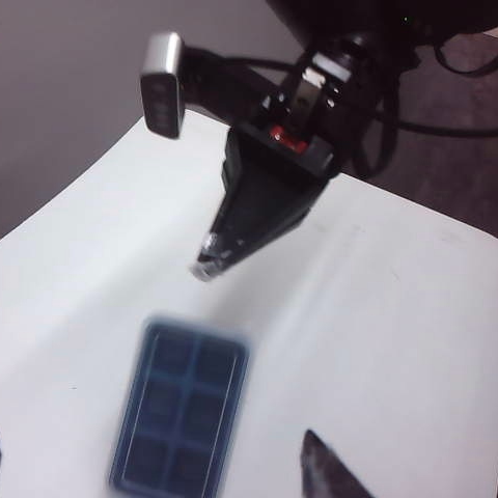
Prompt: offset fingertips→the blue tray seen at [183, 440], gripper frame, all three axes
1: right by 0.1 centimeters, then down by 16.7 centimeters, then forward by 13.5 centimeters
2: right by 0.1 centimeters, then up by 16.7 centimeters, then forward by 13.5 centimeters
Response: 1

